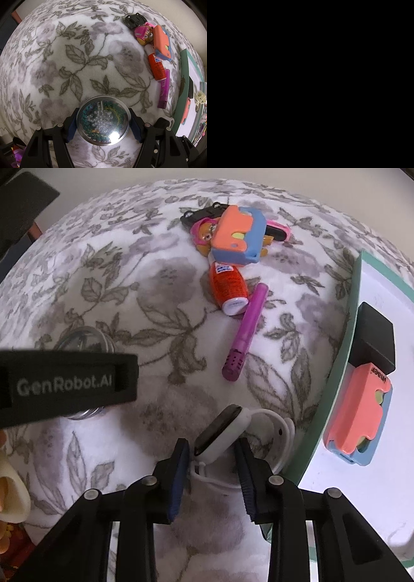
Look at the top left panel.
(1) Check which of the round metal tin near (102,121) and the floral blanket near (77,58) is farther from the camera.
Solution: the floral blanket
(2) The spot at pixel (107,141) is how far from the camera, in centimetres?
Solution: 8.7 centimetres
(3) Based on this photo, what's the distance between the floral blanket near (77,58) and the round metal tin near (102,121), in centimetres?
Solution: 10.8 centimetres
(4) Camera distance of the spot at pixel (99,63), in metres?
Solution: 0.126 metres
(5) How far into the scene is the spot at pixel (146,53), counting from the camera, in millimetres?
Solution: 133 millimetres
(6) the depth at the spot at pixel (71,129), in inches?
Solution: 3.0 inches
